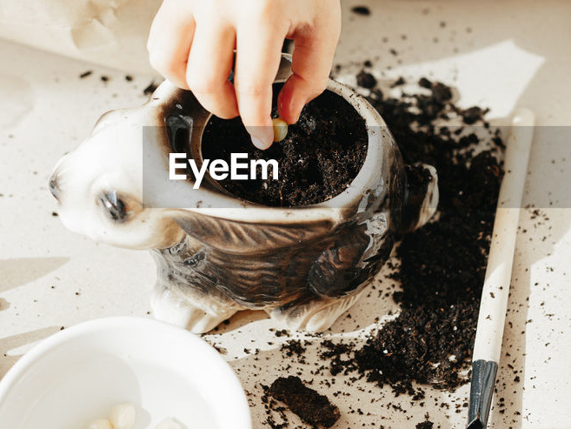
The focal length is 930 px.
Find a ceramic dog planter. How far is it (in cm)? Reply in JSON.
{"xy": [234, 229], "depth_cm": 40.3}
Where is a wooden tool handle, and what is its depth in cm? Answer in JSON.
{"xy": [503, 239], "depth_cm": 48.4}
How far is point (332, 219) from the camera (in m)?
0.41
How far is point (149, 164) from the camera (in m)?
0.40
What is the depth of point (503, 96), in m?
0.56
